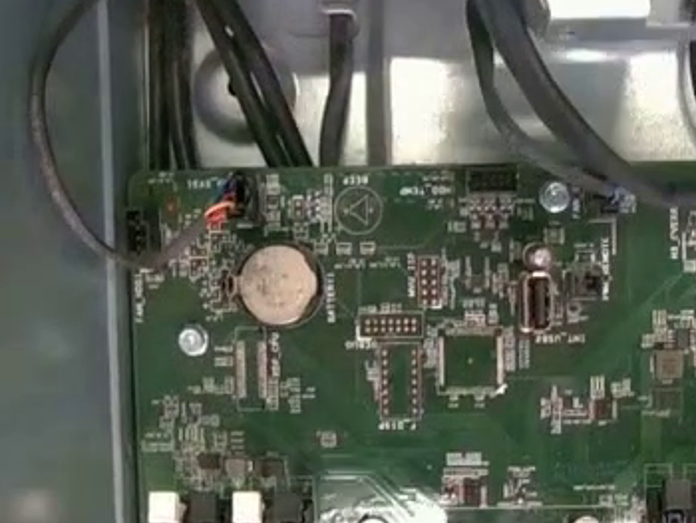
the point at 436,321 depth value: 8.0 inches
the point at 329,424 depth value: 8.1 inches
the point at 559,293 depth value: 7.8 inches
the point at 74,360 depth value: 7.4 inches
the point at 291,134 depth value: 8.7 inches
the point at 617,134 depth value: 8.3 inches
